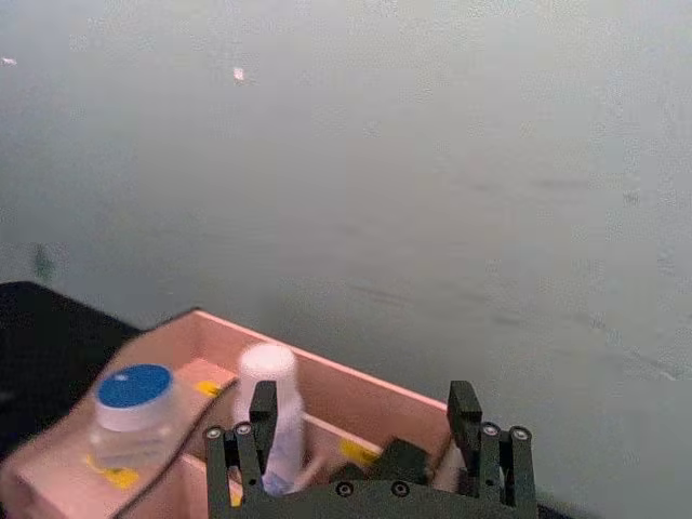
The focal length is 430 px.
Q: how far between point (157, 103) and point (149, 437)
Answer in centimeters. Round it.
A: Looks like 37cm.
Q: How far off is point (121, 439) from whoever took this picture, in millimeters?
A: Estimated at 312mm.
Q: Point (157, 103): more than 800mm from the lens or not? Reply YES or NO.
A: NO
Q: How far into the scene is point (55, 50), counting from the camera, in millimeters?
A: That's 554mm.
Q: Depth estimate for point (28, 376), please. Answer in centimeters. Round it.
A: That's 53cm.
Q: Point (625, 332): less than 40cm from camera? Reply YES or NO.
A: YES
